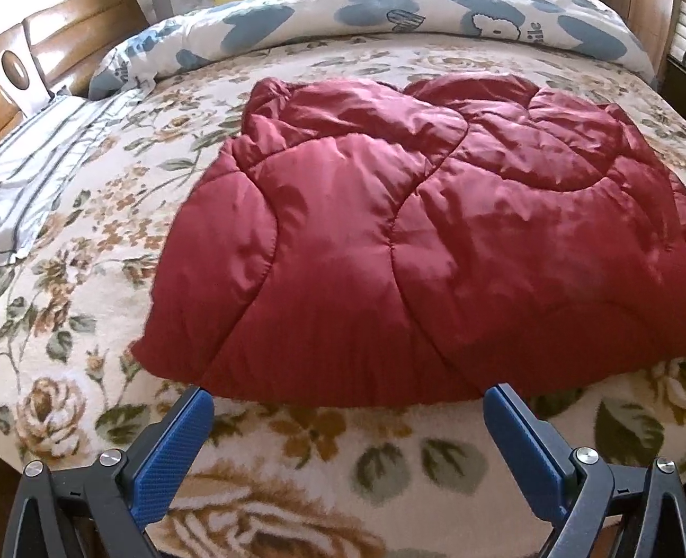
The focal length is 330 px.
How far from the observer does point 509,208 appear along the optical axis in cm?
16.1

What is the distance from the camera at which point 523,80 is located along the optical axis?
0.26 meters

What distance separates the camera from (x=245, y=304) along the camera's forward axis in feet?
0.53

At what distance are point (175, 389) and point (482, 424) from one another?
22.2cm

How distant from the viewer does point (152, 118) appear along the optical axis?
595mm

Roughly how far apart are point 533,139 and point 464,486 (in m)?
0.24

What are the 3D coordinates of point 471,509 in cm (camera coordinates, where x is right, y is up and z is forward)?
(7.8, -14.0, 15.3)

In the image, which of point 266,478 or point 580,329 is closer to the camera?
point 580,329

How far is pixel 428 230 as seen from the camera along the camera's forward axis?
0.551 ft

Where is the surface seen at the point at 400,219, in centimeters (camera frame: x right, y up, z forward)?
(3.1, 3.2, 17.3)

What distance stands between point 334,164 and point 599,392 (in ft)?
0.81

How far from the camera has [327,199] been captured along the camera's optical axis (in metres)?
0.18

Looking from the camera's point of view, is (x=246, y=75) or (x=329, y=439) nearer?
(x=329, y=439)

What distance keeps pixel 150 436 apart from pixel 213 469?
0.14 m

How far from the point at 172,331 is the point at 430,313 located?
0.14 meters

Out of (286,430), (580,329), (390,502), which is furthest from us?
(286,430)

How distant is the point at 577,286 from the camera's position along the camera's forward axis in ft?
0.46

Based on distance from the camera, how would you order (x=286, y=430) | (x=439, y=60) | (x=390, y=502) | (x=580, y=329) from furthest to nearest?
(x=439, y=60), (x=286, y=430), (x=390, y=502), (x=580, y=329)

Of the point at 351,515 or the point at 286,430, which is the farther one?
the point at 286,430

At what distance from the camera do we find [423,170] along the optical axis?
0.636 feet

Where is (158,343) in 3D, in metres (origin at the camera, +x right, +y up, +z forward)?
(-0.109, -0.037, 0.169)

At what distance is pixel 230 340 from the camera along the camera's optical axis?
0.16 m

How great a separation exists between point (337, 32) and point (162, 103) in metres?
0.49
